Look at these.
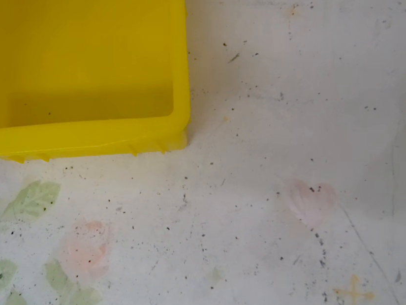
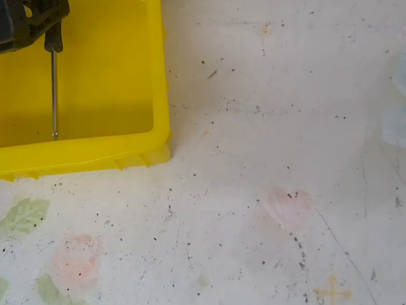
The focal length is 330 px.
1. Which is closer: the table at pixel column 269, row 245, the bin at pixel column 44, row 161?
bin
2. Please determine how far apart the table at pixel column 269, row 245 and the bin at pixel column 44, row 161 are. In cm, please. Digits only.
17.1
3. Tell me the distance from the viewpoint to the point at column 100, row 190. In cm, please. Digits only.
27.3
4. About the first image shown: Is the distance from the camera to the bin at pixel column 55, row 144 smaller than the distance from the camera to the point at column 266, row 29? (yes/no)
Yes
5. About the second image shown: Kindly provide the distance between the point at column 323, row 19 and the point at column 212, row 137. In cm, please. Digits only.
13.6
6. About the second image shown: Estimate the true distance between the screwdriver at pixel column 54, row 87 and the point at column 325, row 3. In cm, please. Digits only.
24.4
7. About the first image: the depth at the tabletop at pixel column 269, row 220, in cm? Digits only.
24.7
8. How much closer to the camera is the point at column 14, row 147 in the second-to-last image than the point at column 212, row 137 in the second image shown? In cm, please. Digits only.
8.2
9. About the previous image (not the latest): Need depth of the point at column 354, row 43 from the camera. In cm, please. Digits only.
27.5
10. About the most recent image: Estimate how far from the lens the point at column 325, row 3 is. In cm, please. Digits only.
30.5
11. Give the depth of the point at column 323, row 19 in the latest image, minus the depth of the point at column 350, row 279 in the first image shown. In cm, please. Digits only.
6.7
